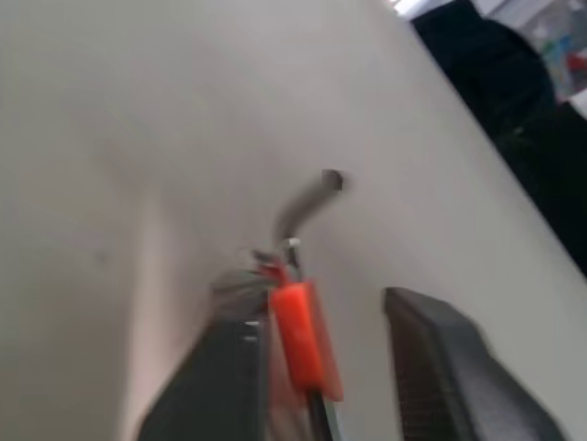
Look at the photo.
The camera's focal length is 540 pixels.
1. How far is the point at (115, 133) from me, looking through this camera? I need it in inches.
5 in.
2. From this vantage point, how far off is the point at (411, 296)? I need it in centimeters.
9 cm.
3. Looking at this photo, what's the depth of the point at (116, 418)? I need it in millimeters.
78 mm.
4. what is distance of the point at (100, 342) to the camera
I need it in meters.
0.09 m.
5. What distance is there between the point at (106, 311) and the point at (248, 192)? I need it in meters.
0.06 m.
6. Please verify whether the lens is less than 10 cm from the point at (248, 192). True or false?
False.
